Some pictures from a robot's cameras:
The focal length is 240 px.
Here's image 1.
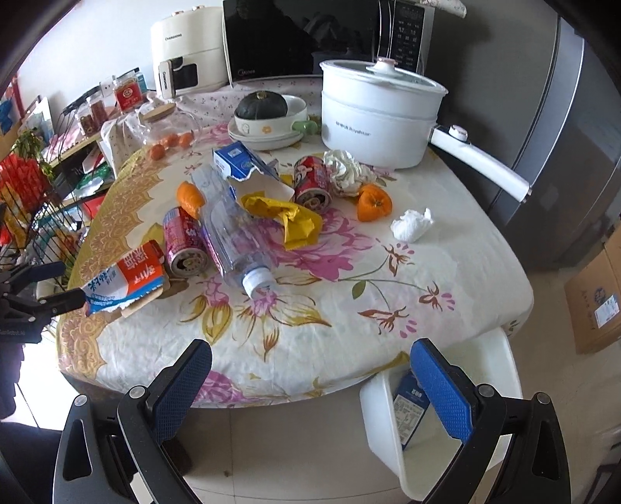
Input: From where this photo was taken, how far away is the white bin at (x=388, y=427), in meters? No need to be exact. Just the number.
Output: 0.24
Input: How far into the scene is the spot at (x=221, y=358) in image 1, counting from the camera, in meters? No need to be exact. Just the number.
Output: 0.22
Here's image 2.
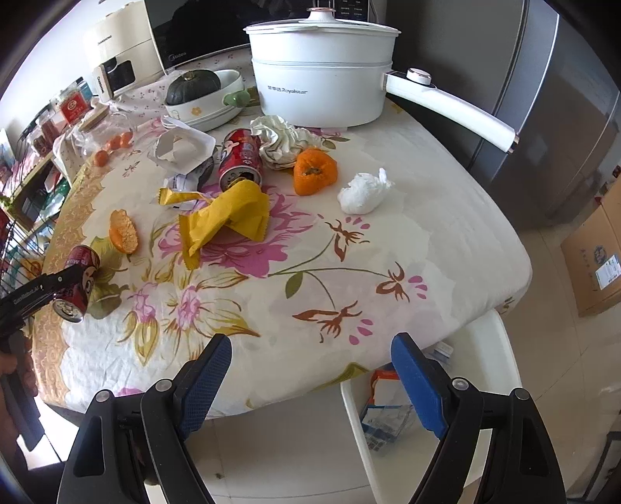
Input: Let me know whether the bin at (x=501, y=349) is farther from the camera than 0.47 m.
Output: no
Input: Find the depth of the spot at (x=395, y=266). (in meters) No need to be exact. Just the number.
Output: 0.22
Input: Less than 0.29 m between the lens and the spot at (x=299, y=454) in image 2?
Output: no
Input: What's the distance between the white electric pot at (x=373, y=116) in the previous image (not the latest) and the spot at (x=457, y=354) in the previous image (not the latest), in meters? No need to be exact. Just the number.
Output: 0.45
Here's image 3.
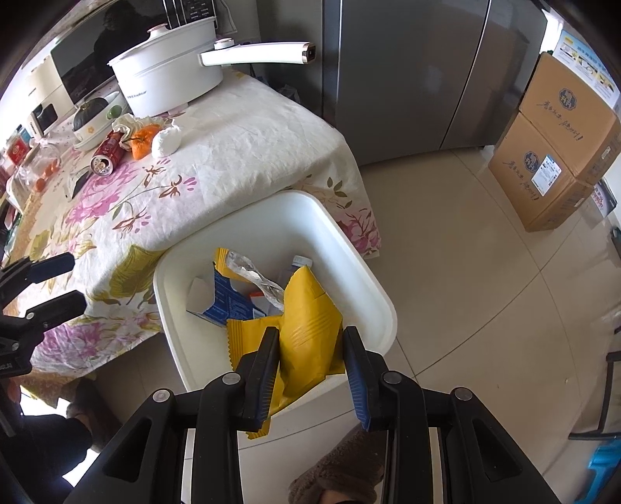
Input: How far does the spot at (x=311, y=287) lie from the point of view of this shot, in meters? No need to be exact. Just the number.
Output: 0.12
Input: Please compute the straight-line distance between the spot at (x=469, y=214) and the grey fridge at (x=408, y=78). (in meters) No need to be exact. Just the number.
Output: 0.43
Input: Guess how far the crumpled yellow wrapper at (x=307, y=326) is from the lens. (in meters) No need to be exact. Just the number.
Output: 0.11
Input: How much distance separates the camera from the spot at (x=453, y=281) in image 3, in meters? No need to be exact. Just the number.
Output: 0.51
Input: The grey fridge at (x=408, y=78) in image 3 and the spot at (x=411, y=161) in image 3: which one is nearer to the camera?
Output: grey fridge at (x=408, y=78) in image 3
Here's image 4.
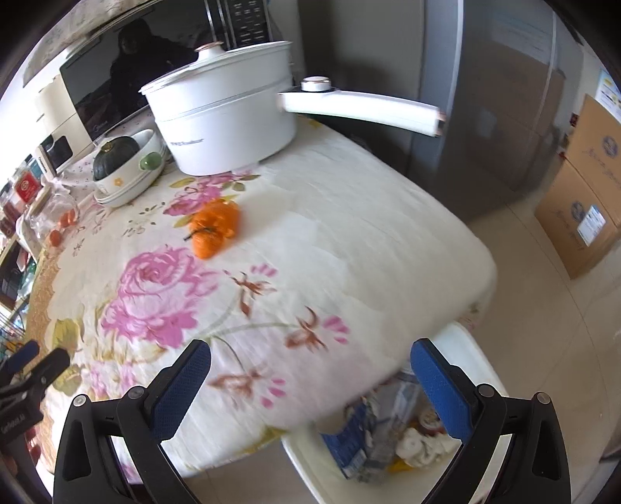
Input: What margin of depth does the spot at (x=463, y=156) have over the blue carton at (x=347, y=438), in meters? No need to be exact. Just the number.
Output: 0.09
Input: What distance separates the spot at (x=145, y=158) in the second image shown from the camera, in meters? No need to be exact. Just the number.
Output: 0.33
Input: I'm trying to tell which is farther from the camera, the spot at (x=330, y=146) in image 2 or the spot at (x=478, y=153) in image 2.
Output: spot at (x=478, y=153) in image 2
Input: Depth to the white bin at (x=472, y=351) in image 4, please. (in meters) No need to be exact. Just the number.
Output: 0.21
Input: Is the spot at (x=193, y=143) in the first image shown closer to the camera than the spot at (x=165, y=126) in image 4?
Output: no
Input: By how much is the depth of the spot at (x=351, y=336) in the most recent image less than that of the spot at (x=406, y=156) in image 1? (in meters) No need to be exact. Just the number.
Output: 0.18
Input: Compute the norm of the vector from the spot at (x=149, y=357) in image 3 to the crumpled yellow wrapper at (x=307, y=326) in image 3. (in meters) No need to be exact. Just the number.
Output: 0.54
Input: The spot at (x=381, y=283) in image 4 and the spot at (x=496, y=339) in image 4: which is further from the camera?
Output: spot at (x=496, y=339) in image 4
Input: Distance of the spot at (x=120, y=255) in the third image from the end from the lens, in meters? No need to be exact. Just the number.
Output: 0.24
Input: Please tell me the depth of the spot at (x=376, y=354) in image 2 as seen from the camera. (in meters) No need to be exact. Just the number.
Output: 0.18
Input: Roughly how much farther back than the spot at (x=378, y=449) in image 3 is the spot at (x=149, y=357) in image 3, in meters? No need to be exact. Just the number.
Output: 0.12
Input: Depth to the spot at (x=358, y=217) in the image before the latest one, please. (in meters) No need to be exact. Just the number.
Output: 0.35
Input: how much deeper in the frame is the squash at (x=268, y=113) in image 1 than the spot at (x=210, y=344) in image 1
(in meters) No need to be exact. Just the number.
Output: 0.14
